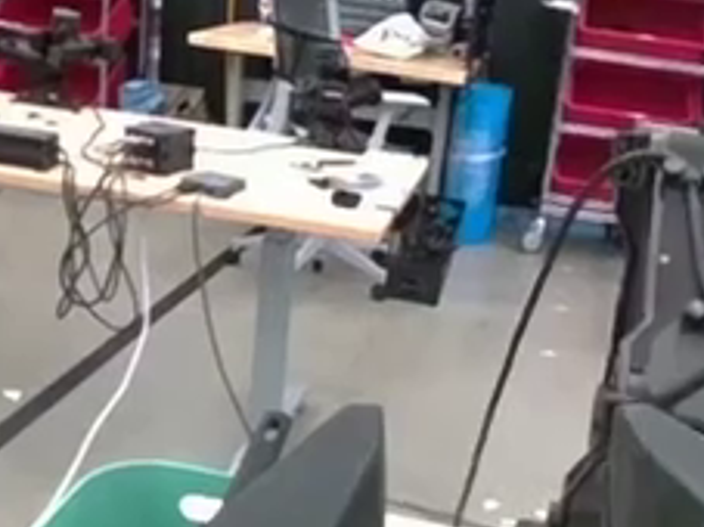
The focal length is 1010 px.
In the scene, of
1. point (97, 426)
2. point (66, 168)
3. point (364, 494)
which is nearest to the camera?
point (364, 494)

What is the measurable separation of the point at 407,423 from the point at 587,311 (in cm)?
125.4

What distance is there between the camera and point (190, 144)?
2.312m

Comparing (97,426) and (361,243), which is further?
(97,426)

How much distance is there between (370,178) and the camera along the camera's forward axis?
2.308 m

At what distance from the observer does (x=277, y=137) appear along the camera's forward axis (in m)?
2.612

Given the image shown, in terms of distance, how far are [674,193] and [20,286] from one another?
3.279 meters

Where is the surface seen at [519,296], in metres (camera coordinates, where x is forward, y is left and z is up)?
(3.940, -0.665, -0.129)

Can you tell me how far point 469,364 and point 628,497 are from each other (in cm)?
327.9

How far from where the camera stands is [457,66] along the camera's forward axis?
3856 mm

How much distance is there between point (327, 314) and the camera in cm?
358.2

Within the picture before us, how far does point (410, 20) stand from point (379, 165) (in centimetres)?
208.4

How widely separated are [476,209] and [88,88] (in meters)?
1.938

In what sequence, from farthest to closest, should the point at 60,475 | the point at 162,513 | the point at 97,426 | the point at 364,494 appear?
the point at 97,426 > the point at 60,475 > the point at 162,513 > the point at 364,494

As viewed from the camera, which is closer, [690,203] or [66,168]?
[690,203]

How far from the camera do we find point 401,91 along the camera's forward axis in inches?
155.41

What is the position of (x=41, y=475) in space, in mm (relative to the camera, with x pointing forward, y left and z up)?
(2504, 760, -524)

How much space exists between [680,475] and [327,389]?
9.885 feet

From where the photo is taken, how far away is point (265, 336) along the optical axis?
2711 mm

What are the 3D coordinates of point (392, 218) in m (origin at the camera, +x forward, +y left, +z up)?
(2.082, -0.086, 0.092)

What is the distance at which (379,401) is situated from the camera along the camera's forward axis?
9.894 ft

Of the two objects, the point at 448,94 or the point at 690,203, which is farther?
the point at 448,94

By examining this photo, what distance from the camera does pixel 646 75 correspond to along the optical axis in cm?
427.1
